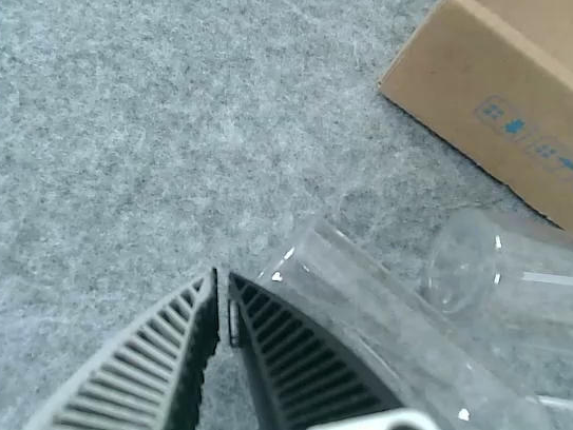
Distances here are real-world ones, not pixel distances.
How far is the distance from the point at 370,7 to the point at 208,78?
70 millimetres

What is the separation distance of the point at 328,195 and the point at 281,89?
0.136 ft

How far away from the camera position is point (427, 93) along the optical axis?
15.6 cm

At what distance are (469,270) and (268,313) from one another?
78 millimetres

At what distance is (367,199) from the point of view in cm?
16.1

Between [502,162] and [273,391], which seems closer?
[273,391]

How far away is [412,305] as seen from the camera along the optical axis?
0.497 ft

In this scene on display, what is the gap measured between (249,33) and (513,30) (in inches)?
3.38

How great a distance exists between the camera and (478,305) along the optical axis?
0.156 meters

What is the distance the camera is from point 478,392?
0.147 m

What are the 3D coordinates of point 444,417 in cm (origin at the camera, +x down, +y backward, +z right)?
(6.1, -14.4, 4.8)

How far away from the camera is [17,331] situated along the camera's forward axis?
0.429 ft

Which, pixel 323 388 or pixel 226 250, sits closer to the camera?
pixel 323 388

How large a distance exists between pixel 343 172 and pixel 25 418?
0.120 metres

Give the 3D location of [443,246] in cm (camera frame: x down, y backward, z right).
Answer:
(1.0, -16.1, 5.3)

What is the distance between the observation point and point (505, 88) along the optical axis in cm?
13.9

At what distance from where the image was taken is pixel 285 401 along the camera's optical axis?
85mm

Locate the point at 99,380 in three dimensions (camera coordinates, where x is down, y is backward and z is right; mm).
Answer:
(32, -89, -36)

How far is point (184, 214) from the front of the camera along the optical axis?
14.9cm

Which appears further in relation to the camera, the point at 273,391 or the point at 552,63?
the point at 552,63
